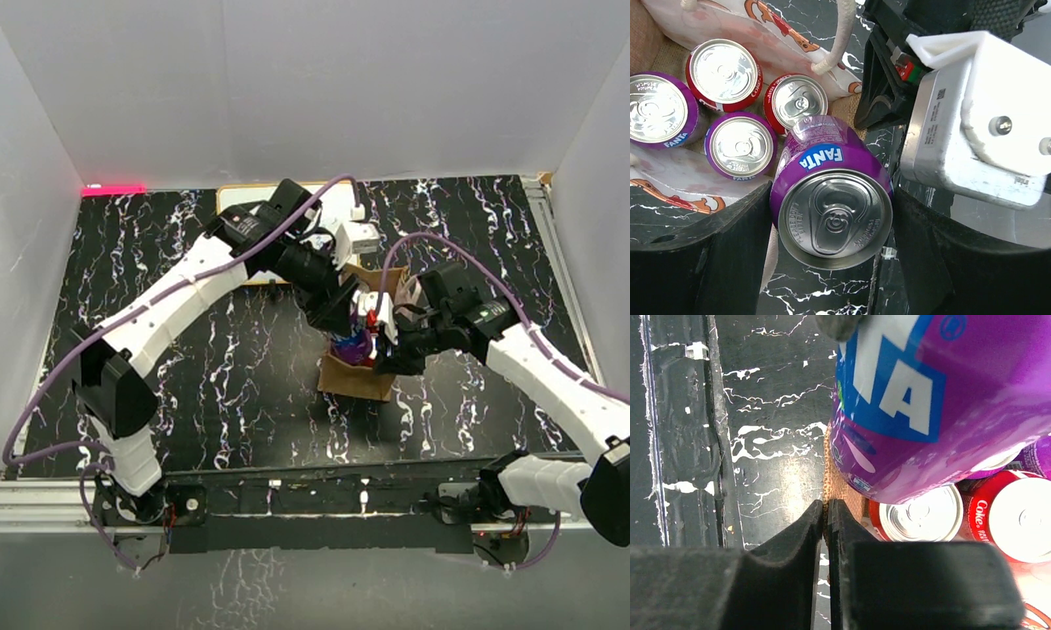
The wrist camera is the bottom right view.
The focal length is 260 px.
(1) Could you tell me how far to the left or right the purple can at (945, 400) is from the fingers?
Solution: Best guess: 2.9 centimeters to the right.
